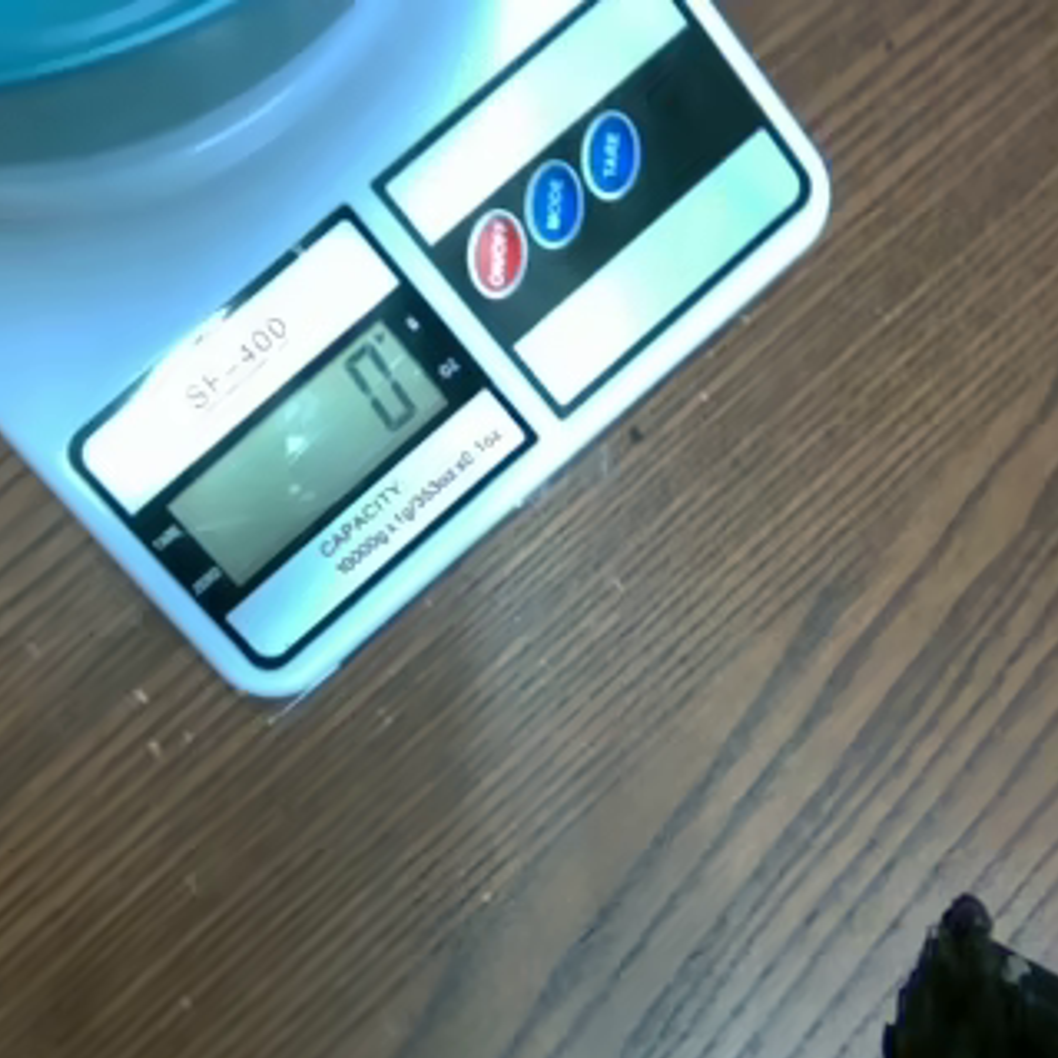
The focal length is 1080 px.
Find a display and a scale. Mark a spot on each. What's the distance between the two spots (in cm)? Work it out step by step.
Display: at (293, 465), depth: about 19.7 cm
Scale: at (300, 320), depth: about 19.4 cm
Gap across the image: about 2.6 cm
Depth gap = 19.7 - 19.4 = 0.3 cm
Straight-line distance = sqrt(gap across the image^2 + depth gap^2) = sqrt(2.6^2 + 0.3^2) = 2.6 cm
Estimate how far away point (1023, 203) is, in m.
0.23
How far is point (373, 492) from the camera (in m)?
0.20
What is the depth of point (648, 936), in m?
0.22
